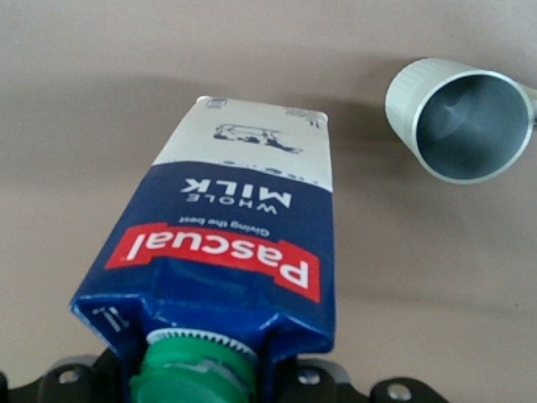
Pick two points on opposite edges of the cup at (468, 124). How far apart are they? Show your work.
Physical span ≈ 11.3 cm
Edges: (387, 91), (524, 148)
Span in pixels = √((524 − 387)² + (148 − 91)²) = 148 px
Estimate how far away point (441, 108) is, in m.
0.441
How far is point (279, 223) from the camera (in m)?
0.151
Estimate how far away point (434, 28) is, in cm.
42.1
